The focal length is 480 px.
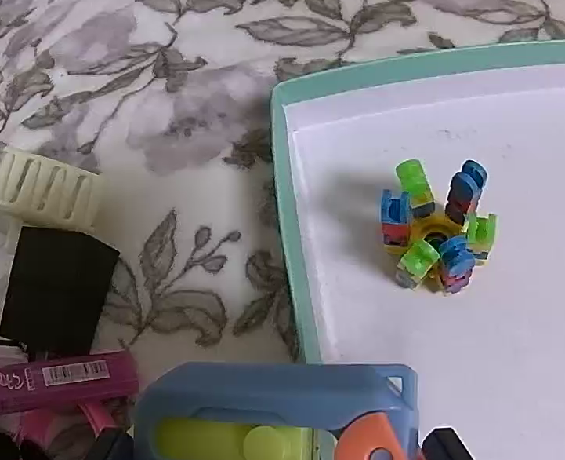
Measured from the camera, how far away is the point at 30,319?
0.584 feet

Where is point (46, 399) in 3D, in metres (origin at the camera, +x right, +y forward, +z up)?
(-0.087, 0.154, -0.060)

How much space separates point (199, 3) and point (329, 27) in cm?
8.4

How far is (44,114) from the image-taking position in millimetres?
260

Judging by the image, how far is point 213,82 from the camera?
9.24 inches

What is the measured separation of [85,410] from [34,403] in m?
0.023

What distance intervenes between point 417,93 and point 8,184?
17.8cm

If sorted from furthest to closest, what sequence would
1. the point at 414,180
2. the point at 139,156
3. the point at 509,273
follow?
1. the point at 139,156
2. the point at 509,273
3. the point at 414,180

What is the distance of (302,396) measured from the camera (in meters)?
0.095

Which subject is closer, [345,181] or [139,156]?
[345,181]

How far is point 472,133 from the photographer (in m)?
0.196

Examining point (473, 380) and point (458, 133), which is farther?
point (458, 133)

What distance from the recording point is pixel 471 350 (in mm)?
160

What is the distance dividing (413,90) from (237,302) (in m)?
0.117

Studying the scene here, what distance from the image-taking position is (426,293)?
17.2 centimetres

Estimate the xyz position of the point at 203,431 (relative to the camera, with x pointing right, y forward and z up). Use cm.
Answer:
(-1.8, 9.8, -4.4)

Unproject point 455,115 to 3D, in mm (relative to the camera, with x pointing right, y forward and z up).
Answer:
(76, 201, 53)

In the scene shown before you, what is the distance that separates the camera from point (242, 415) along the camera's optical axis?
97 mm

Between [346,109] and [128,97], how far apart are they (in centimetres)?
12.0

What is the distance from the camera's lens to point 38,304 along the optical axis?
0.179 m

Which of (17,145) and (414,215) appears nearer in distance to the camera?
(414,215)

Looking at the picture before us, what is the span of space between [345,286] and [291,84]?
3.28 inches

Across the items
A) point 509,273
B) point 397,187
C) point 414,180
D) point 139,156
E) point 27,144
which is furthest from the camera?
point 27,144
